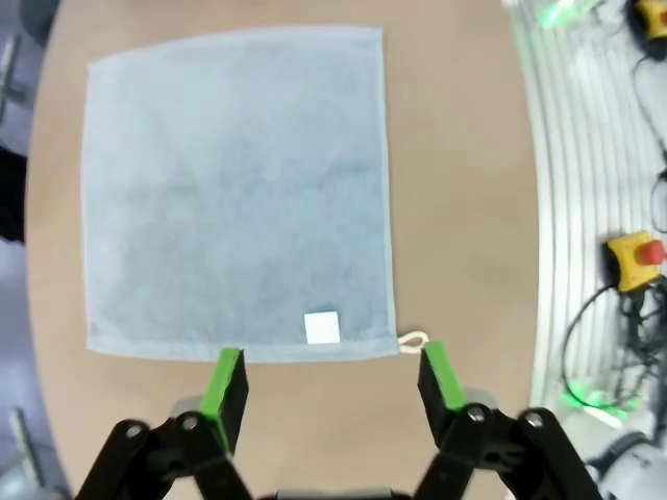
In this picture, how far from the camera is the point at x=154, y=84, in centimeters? 35.4 cm
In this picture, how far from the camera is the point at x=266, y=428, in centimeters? 36.9 cm
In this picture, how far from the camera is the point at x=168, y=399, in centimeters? 36.9 cm
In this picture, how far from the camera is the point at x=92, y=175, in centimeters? 35.9 cm
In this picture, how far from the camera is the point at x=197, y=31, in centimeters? 35.3 cm
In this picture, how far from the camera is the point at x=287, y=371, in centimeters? 36.6 cm
